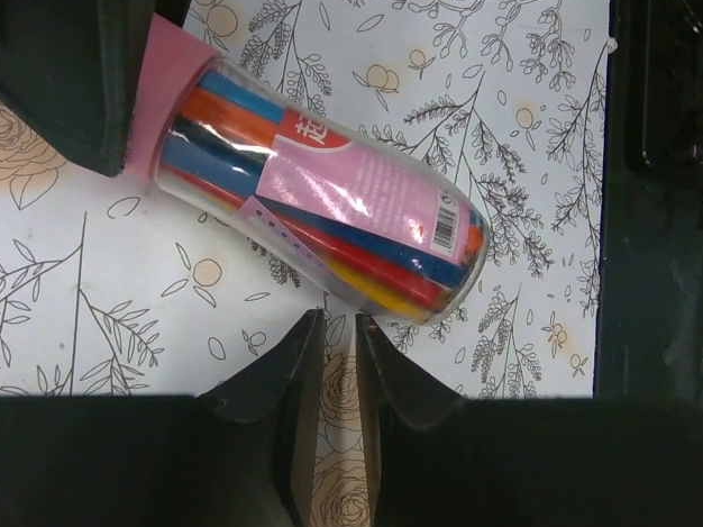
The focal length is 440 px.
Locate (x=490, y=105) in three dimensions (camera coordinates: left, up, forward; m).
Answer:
(-0.059, 0.067, 0.189)

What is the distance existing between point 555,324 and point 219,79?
16.3cm

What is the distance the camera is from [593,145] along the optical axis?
20.6cm

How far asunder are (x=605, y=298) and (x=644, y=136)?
0.262 ft

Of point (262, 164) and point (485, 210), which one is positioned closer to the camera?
point (262, 164)

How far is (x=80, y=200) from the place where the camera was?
136 millimetres

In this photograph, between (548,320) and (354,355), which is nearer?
(354,355)

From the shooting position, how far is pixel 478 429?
0.106 ft

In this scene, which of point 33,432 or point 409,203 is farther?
point 409,203

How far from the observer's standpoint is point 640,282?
21.0 cm

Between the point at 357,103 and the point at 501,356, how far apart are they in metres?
0.116

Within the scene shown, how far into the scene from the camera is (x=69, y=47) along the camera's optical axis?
81 millimetres

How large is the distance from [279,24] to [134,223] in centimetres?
8.9

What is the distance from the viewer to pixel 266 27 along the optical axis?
0.160 meters

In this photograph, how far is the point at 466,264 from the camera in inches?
4.88

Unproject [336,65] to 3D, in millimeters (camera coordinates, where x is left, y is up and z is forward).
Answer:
(6, 75, 167)

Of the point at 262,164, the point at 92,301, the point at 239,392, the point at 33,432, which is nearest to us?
the point at 33,432

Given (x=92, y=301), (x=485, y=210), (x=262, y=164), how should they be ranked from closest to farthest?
(x=262, y=164) → (x=92, y=301) → (x=485, y=210)

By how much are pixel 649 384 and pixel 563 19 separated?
175mm

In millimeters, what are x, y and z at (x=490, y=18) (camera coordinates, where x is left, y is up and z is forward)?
(-60, 107, 192)

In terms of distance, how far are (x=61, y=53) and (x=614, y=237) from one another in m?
0.219

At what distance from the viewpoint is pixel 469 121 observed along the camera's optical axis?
18.5cm

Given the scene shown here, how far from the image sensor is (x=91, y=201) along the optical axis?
137 mm
